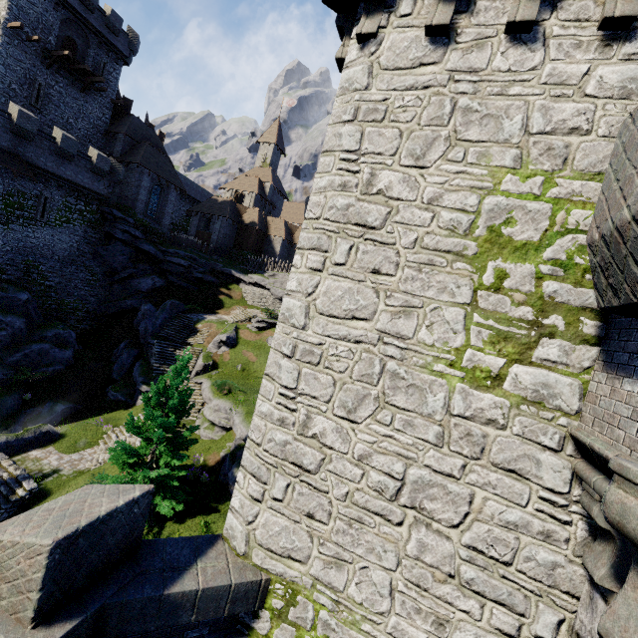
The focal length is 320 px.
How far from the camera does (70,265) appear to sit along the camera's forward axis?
99.7ft

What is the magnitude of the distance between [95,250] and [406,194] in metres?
36.8

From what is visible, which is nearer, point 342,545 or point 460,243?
point 460,243

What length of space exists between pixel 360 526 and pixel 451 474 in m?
1.45

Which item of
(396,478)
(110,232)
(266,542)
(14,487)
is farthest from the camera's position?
(110,232)

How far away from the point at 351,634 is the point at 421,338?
4.13 metres

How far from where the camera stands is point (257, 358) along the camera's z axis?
28922mm

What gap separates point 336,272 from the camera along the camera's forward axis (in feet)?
15.3

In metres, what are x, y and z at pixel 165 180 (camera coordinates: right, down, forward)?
(-17.94, -16.19, 37.41)

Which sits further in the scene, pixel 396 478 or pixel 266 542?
pixel 266 542

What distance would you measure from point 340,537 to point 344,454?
115 centimetres

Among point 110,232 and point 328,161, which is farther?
point 110,232

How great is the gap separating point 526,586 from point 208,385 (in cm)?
2327

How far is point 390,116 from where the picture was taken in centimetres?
453

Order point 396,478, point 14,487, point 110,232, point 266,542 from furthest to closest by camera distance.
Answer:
1. point 110,232
2. point 14,487
3. point 266,542
4. point 396,478

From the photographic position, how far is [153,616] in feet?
13.4

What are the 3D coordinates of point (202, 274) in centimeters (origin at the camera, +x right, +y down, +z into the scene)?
(-1389, -531, 3816)

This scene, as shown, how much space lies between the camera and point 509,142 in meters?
4.02

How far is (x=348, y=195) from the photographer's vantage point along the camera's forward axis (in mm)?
4668

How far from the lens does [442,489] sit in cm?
407

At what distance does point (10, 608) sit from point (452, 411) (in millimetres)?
5414

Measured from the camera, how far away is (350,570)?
173 inches

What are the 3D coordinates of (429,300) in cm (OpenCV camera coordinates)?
(146, -24, 423)
